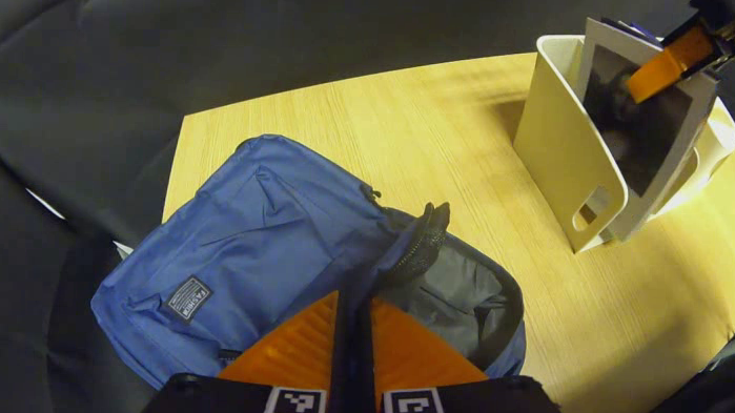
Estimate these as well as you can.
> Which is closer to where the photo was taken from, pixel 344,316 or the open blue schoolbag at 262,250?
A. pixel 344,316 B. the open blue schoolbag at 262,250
A
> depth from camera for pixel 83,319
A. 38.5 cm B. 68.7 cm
A
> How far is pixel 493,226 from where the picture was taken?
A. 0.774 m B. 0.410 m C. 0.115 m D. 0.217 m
B
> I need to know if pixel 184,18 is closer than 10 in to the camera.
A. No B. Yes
A
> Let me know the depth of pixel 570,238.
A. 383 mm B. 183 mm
A
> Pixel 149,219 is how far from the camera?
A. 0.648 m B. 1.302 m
A
